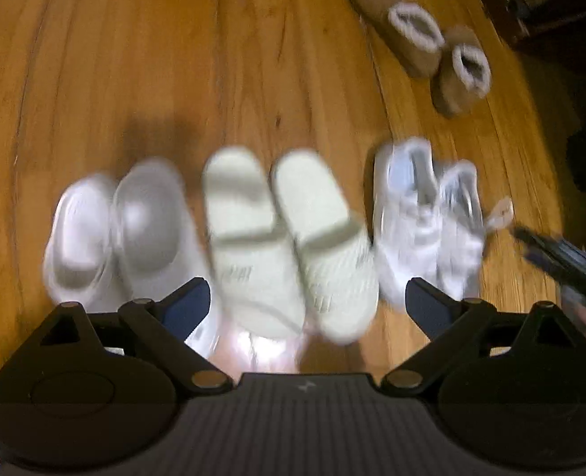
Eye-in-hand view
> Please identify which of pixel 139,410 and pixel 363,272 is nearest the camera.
Pixel 139,410.
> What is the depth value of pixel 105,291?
0.310 meters.
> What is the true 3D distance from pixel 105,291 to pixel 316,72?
0.434 meters.
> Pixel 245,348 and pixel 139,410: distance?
0.392 meters.
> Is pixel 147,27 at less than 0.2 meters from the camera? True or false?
False.
